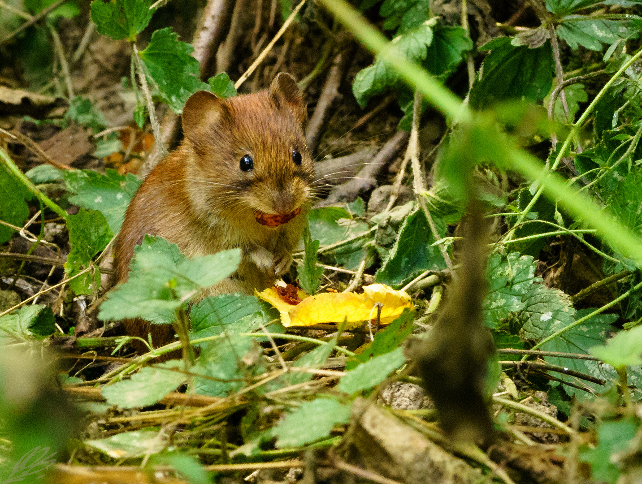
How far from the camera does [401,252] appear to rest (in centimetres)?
321

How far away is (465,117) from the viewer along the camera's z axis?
1605 mm

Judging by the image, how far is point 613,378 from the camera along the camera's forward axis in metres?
2.38

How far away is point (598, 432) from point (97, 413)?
1.60 m

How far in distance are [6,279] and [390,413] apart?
3.01 m

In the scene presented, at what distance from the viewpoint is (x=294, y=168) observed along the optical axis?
328 cm

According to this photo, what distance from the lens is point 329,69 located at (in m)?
4.88

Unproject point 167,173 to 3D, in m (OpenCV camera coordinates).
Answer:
(-0.96, -0.43, 3.56)

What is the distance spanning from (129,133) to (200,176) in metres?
2.41

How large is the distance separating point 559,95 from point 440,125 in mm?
1010

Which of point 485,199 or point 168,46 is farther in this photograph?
point 168,46

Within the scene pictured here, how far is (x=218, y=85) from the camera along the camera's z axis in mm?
3668

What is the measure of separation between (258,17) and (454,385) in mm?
4424

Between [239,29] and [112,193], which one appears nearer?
[112,193]

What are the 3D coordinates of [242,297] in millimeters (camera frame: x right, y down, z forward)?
(-346, 245, 2527)

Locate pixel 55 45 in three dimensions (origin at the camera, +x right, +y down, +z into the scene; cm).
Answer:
(-284, -210, 610)

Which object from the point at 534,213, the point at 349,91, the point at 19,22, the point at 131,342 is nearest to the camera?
the point at 534,213

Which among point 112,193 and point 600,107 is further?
point 112,193

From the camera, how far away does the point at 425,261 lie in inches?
126

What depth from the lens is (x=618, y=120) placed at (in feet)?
10.3

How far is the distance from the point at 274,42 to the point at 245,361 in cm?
329

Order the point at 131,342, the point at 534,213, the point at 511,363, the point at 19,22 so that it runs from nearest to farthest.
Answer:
1. the point at 511,363
2. the point at 534,213
3. the point at 131,342
4. the point at 19,22

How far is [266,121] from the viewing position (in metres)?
3.35
